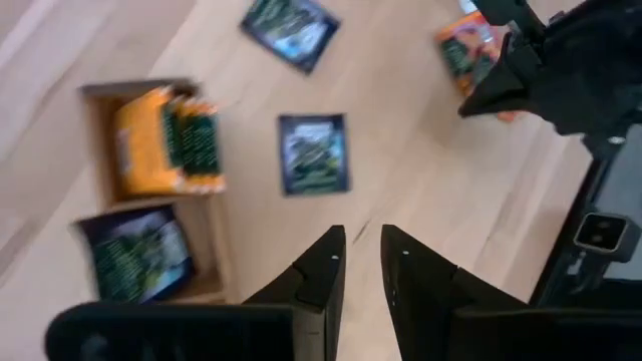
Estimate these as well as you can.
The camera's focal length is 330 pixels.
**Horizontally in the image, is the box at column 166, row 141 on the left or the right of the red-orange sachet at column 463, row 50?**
Left.

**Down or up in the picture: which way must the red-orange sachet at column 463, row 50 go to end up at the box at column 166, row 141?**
Down.

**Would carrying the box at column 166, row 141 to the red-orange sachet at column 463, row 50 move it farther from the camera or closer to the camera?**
Farther.

